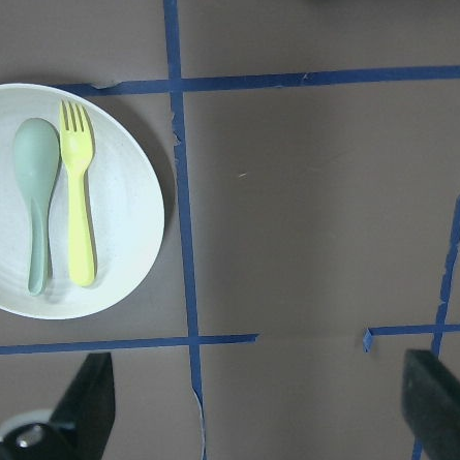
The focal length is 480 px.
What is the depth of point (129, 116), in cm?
38.2
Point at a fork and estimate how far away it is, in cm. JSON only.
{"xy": [77, 150], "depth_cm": 37.7}
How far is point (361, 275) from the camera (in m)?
0.442
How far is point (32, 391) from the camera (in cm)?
48.8
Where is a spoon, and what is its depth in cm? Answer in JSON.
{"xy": [35, 140], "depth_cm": 38.2}
